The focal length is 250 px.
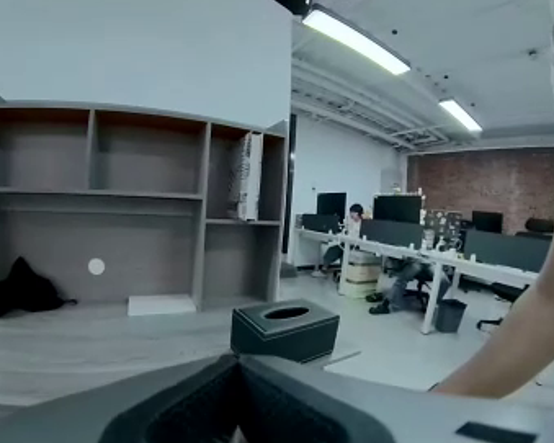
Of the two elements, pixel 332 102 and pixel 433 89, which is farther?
pixel 332 102

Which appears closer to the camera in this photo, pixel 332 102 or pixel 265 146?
pixel 265 146

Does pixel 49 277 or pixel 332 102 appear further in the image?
pixel 332 102

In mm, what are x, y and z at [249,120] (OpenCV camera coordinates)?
(-92, -363, 843)

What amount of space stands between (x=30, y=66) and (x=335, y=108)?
4.421 meters

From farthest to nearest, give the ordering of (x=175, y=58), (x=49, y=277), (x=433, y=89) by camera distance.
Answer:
1. (x=433, y=89)
2. (x=175, y=58)
3. (x=49, y=277)

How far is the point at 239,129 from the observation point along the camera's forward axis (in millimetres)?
716

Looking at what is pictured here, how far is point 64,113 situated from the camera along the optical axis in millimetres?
471

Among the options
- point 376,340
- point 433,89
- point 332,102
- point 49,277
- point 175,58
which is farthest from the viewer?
point 332,102

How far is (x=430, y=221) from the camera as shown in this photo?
245.8cm

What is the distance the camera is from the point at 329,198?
12.653 feet

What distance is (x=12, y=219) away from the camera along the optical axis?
1.510ft

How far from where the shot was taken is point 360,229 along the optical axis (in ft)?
10.322

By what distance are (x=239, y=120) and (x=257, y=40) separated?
0.352 m

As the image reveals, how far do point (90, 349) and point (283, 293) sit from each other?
2.968 metres

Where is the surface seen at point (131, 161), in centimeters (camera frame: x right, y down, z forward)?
(-43.2, -18.9, 65.1)

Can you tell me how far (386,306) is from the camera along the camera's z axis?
9.473ft

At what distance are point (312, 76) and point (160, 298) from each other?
325.0 cm

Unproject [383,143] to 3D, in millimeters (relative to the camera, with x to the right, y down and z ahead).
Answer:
(2402, -1744, 5349)

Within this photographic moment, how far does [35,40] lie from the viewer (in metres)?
0.438

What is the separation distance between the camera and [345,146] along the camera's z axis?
4804 millimetres

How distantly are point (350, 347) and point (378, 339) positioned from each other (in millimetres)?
1990

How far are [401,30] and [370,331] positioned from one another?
306.1 cm
